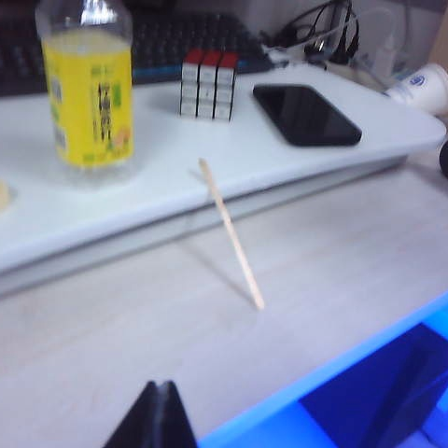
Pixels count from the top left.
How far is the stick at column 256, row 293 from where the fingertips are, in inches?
Distance is 9.8 in.
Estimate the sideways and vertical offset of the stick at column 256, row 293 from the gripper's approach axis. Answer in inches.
The gripper should go 1.9 in to the right and 5.2 in down.
